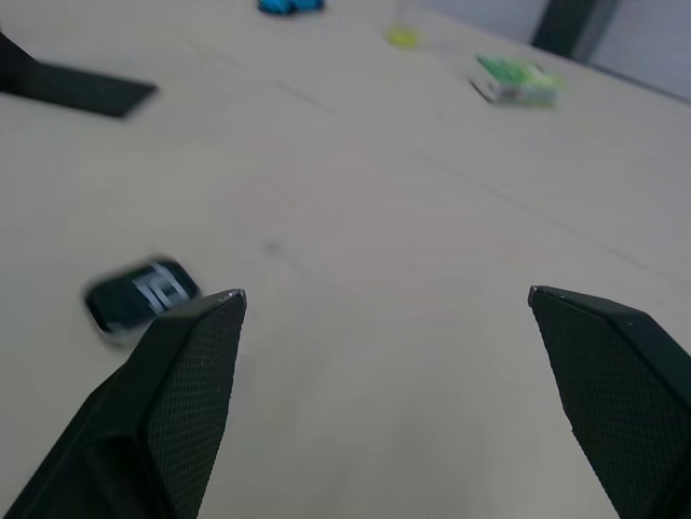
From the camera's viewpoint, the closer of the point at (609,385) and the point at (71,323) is the point at (609,385).
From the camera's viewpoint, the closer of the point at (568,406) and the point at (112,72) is the point at (568,406).
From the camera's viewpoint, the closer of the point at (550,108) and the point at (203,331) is the point at (203,331).
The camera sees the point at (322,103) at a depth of 33.5 cm.
